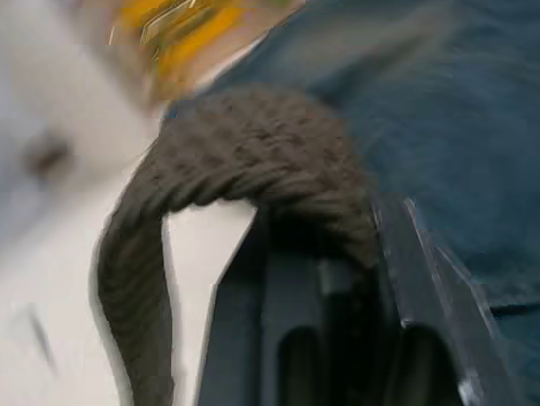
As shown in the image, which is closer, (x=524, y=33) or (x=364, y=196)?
(x=364, y=196)

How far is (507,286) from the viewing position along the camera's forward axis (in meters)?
0.183

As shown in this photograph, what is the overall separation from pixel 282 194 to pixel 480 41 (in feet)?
0.894

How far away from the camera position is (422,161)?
23.6 centimetres

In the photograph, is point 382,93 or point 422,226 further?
point 382,93

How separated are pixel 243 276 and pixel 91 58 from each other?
367 millimetres

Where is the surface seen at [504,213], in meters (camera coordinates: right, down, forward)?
(0.109, 0.005, 0.203)

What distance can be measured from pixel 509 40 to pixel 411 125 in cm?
9.4

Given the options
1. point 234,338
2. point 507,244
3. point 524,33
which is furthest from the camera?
point 524,33

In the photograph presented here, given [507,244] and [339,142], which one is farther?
[507,244]

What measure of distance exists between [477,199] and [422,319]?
0.578 ft

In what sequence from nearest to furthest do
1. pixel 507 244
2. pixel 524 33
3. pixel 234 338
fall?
1. pixel 234 338
2. pixel 507 244
3. pixel 524 33

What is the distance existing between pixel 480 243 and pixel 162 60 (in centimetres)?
31.8

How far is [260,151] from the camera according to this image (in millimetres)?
68

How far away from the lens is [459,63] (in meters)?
0.271

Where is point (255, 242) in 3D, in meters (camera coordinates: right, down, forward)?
(-0.002, 0.006, 0.068)

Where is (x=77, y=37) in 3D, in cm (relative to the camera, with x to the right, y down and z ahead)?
(-15.5, -13.4, 36.7)

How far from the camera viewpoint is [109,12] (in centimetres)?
37.3

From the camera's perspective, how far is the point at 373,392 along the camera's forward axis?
0.066 metres

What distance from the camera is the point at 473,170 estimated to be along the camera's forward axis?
22.3 cm

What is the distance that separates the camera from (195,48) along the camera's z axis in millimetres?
415

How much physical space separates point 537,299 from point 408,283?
5.73 inches

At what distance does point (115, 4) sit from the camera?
0.372 metres
